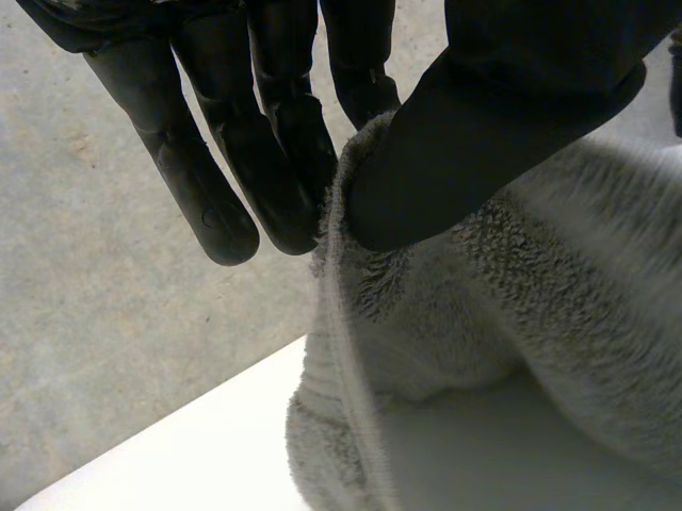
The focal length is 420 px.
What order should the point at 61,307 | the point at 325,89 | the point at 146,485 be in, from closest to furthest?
the point at 146,485
the point at 61,307
the point at 325,89

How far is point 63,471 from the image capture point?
1.913 feet

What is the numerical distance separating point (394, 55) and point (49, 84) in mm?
552

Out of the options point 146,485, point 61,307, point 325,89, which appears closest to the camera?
point 146,485

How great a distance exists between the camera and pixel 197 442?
0.52 m

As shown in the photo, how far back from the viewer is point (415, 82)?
0.78 metres

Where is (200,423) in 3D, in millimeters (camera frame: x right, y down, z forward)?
(-192, 224, 566)

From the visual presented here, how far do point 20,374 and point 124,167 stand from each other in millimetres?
319

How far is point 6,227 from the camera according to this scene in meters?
0.56

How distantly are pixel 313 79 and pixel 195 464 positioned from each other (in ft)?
1.98

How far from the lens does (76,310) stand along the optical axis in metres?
0.59

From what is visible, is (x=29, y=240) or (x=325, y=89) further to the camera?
(x=325, y=89)

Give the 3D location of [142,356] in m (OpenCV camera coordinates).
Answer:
(-0.297, 0.145, 0.619)

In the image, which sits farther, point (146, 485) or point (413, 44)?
point (413, 44)

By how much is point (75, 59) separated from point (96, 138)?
0.11 metres

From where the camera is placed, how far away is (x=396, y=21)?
76.2cm

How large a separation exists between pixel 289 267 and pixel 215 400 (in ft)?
0.76

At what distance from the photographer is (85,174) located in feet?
1.95

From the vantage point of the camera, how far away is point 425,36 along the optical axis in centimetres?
78.3

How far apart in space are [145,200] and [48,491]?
0.42 m

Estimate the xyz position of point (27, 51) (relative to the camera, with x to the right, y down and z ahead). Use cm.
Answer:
(-43.1, -28.5, 56.9)

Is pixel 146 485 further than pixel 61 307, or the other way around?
pixel 61 307

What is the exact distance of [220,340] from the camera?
2.157 ft
